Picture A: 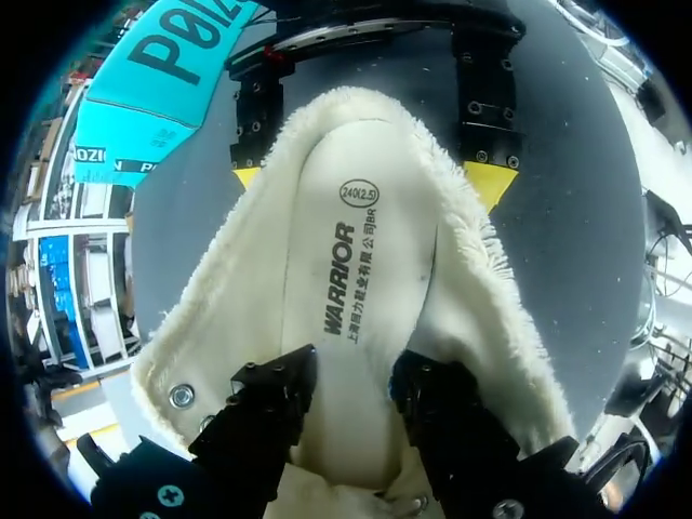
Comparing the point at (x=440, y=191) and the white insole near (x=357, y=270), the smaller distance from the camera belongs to the point at (x=440, y=191).
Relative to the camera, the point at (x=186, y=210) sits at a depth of 0.179 meters.
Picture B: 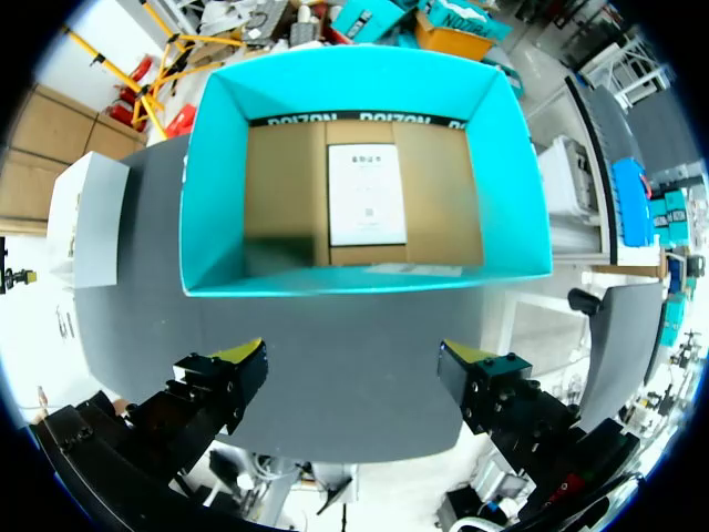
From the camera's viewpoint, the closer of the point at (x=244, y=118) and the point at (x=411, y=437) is the point at (x=244, y=118).
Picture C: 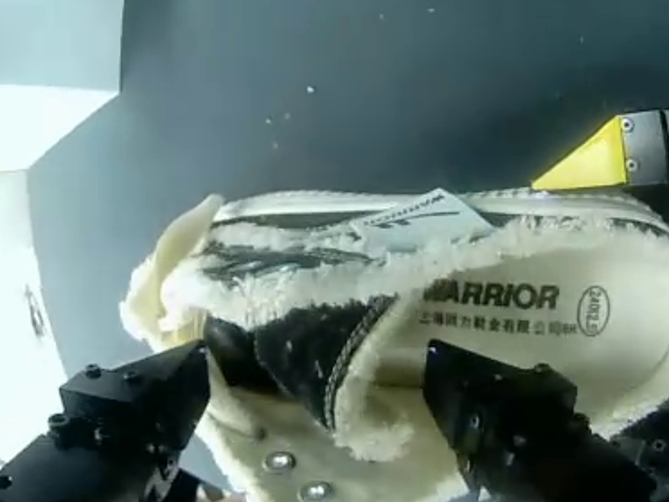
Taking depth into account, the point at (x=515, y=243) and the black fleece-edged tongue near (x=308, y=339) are 0.065 meters apart.
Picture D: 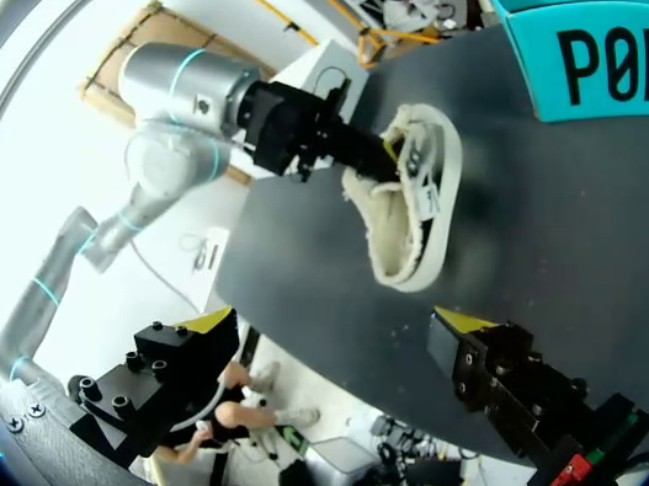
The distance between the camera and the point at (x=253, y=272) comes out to 0.604 meters.
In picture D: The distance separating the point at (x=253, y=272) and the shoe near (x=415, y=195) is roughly 0.457 meters.
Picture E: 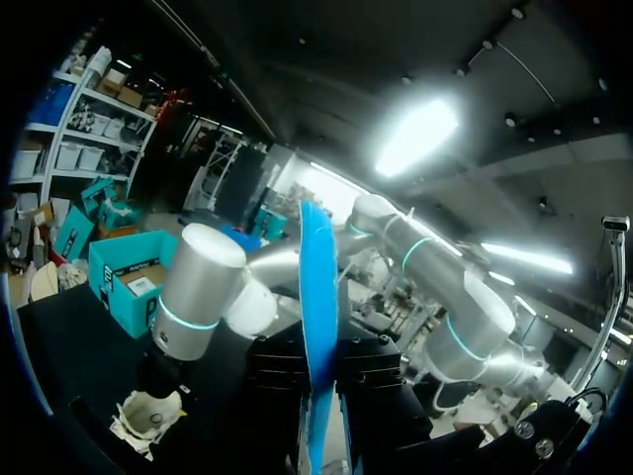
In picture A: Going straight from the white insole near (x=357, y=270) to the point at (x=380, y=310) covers 0.019 meters.
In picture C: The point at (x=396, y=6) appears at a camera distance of 0.143 meters.
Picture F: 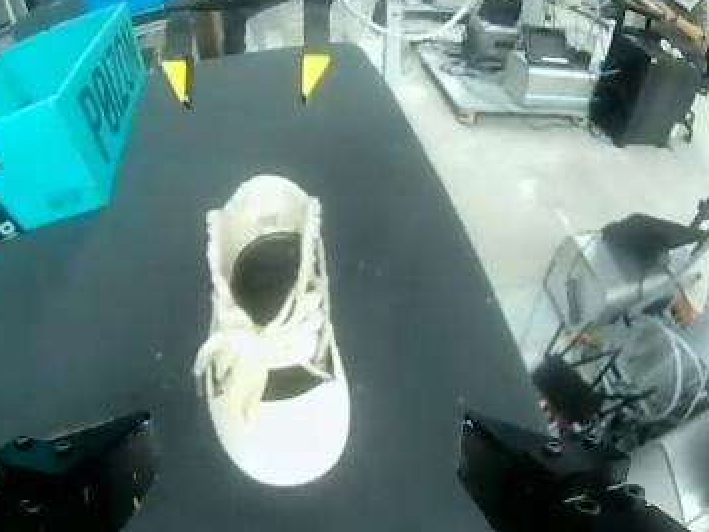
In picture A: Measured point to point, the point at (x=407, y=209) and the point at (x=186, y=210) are 0.213 meters apart.
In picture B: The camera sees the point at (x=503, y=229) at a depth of 0.287 meters.
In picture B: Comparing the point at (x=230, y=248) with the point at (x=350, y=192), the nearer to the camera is the point at (x=230, y=248).
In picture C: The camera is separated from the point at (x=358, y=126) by 0.165 meters.
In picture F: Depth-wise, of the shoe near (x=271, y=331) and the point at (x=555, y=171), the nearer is the shoe near (x=271, y=331).
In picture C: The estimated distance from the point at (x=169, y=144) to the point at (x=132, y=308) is 0.146 meters.
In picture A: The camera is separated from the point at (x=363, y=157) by 0.082 meters.
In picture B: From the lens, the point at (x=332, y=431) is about 0.351 meters away.
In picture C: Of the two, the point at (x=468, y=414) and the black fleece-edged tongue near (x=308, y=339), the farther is the black fleece-edged tongue near (x=308, y=339).
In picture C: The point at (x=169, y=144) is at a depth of 0.237 meters.
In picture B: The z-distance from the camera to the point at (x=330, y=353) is 0.349 meters.
